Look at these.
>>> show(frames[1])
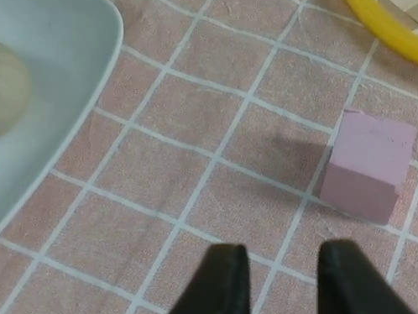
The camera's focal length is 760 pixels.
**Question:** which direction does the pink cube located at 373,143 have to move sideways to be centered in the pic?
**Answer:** left

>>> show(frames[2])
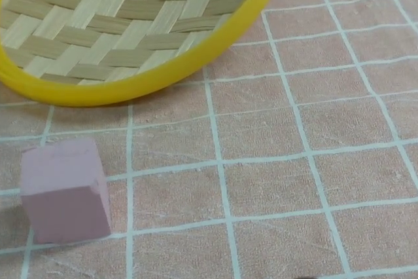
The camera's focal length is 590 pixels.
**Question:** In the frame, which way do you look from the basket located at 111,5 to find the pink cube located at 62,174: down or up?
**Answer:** down

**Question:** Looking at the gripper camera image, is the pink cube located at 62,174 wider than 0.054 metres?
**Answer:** no

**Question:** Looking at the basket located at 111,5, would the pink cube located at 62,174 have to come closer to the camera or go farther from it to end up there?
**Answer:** farther

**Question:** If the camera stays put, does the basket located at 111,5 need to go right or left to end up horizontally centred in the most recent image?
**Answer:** right

